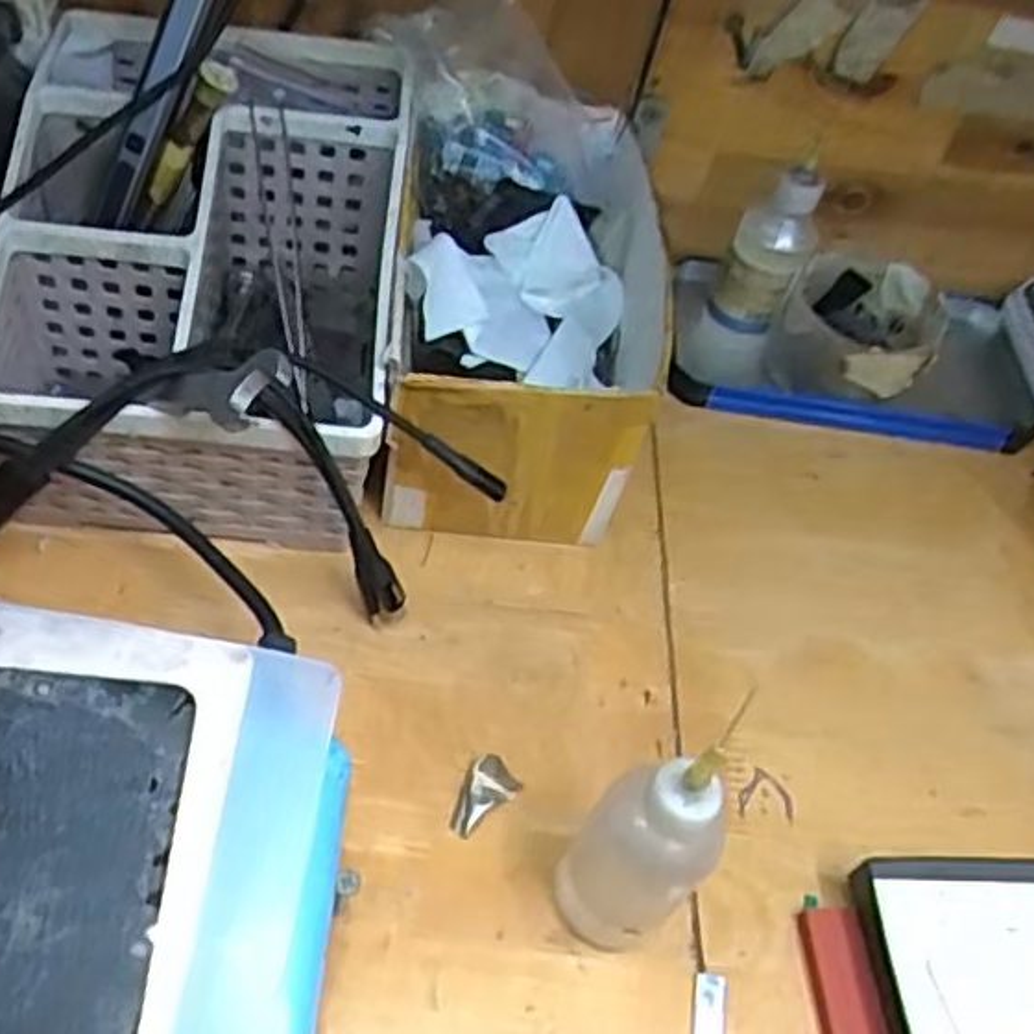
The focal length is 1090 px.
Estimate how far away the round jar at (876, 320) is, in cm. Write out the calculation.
Opposite edges: (776, 327), (946, 327)
True size ≈ 7.9 cm
Size in pixels = 946 - 776 = 170 px
Distance = focal length * true size / size in pixels = 1090 * 7.9 / 170 = 50.7 cm
